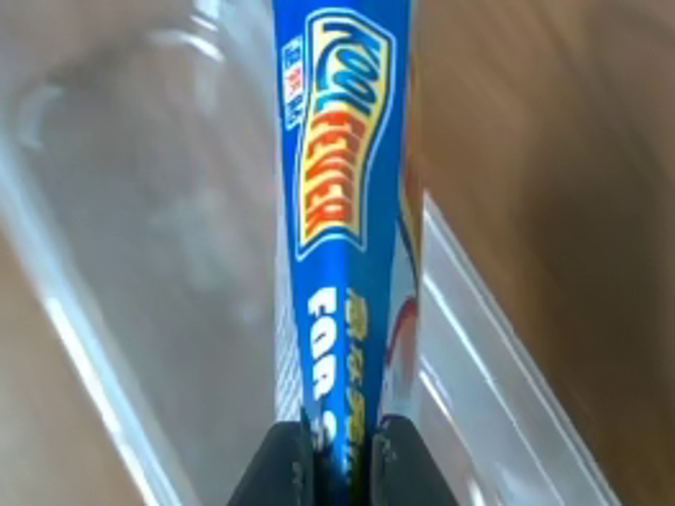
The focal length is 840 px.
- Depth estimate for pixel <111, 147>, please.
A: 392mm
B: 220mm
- A: 392mm
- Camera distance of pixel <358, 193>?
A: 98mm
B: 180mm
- A: 98mm
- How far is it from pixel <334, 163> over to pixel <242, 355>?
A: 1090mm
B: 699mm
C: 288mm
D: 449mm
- C: 288mm
